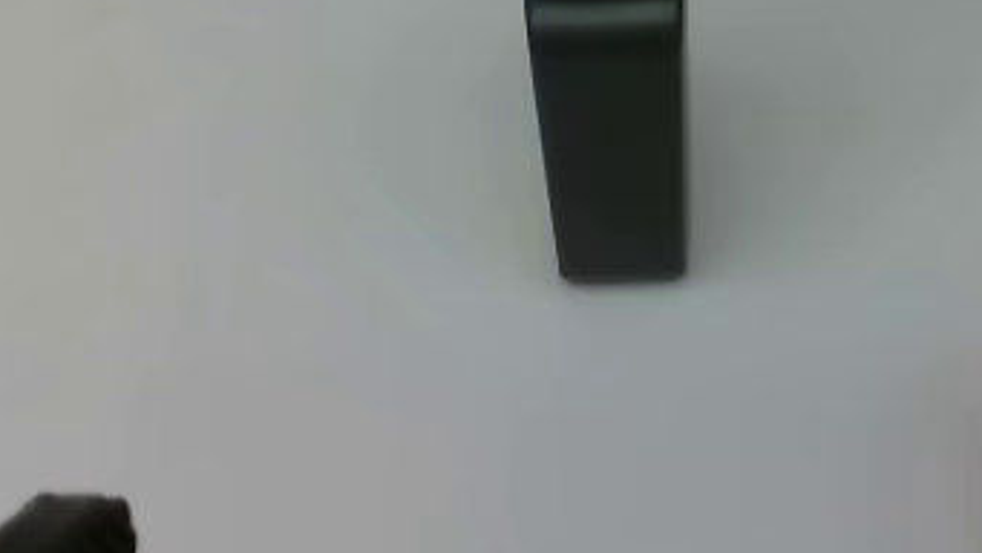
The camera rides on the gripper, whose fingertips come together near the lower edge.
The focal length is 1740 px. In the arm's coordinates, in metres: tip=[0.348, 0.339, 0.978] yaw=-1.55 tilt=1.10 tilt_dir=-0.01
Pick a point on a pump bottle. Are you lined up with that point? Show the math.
Pump bottle: pixel (603, 27)
Spot straight below the gripper: below the picture
Offset right in the picture ~ -0.004 m
Offset up in the picture ~ 0.184 m
Picture right, in the arm's axes = (cos(yaw), sin(yaw)) = (cos(-1.55), sin(-1.55)) = (0.021, -1.000)
Picture up, in the arm's axes = (-sin(yaw), cos(yaw)) = (1.000, 0.021)
Move = offset right * picture right + offset up * picture up = -0.004 * (0.021, -1.000) + 0.184 * (1.000, 0.021) = (0.184, 0.008) m
Target = tip + move = (0.348, 0.339) + (0.184, 0.008) = (0.532, 0.347) m
Distance to move = sqrt(0.184**2 + 0.008**2) = 0.184 m
Lined up (within 0.02 m)? 0.184 >= 0.02, so no
